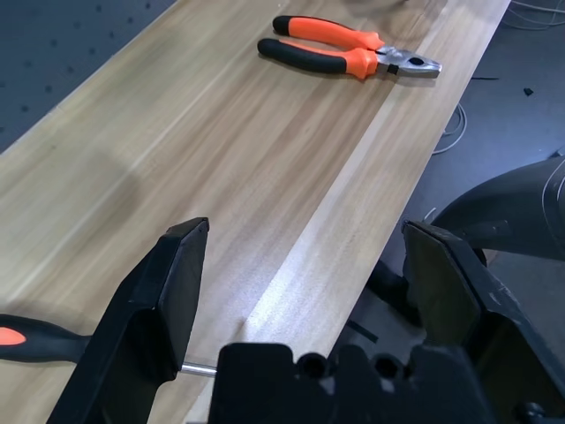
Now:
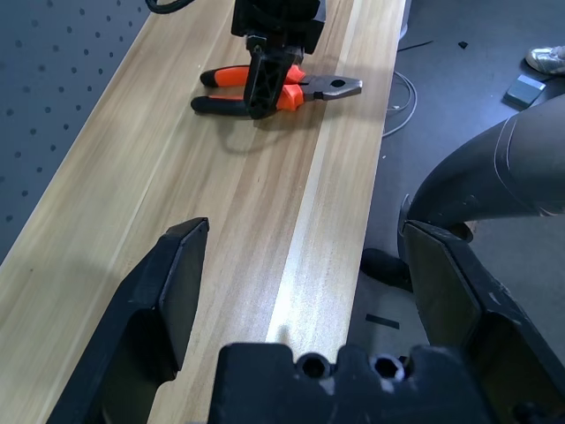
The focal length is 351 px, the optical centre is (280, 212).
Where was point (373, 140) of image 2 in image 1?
[434, 127]
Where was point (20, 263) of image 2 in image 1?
[47, 135]
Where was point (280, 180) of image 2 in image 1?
[328, 136]
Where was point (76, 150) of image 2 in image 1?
[133, 47]
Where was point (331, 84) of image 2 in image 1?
[409, 60]
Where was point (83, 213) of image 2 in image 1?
[123, 107]
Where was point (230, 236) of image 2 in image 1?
[263, 173]
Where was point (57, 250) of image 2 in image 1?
[87, 134]
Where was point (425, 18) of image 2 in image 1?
[499, 54]
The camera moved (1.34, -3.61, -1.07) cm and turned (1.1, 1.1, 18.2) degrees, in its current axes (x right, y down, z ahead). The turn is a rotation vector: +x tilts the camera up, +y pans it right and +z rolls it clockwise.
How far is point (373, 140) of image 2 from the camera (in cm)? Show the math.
In image 1: (434, 127)
Lens distortion: small
Without the rotation = (434, 127) rotated by (-1.1, -1.1, -18.2) degrees = (393, 92)
Disparity in y = 92 - 140 = -48 px
Pixels from centre = 92 - 212 = -120 px
Depth = (focal length · move down - pixels from centre · move ahead) / disparity = (351 · (-3.61) - (-120) · (-1.07)) / (-48) = (-1267.11 - 128.4) / (-48) = -1395.51 / (-48) = 29.1 cm
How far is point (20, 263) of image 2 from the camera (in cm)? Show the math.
In image 1: (47, 135)
Lens distortion: small
Without the rotation = (47, 135) rotated by (-1.1, -1.1, -18.2) degrees = (26, 219)
Disparity in y = 219 - 263 = -44 px
Pixels from centre = 219 - 212 = 7 px
Depth = (focal length · move down - pixels from centre · move ahead) / disparity = (351 · (-3.61) - 7 · (-1.07)) / (-44) = (-1267.11 - (-7.49)) / (-44) = -1259.62 / (-44) = 28.6 cm
